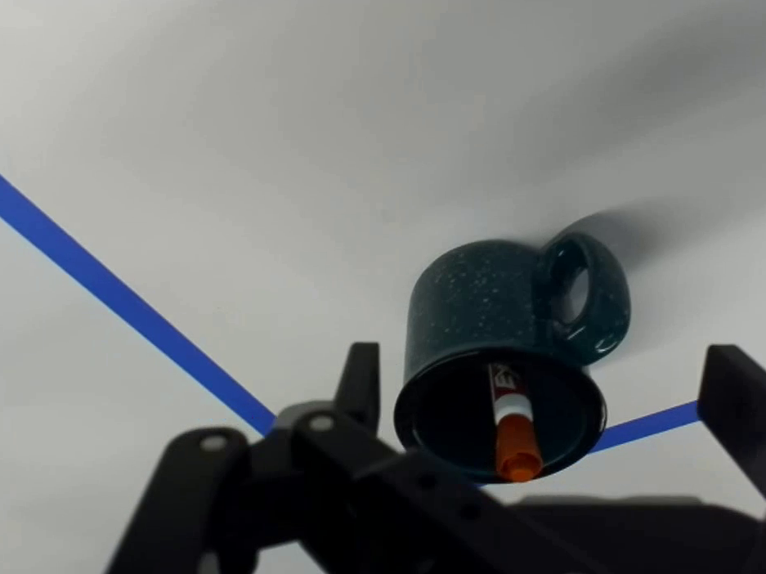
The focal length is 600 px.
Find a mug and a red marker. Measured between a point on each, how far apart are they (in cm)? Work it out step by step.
Mug: at (471, 303), depth ≈ 29.4 cm
Red marker: at (514, 429), depth ≈ 26.1 cm
Gap in the image plane ≈ 5.7 cm
Depth gap = 29.4 - 26.1 = 3.3 cm
Straight-line distance = √(gap in the image plane² + depth gap²) = √(5.7² + 3.3²) = 6.6 cm
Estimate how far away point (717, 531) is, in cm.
8.9
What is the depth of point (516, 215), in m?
0.325
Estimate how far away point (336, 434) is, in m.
0.112
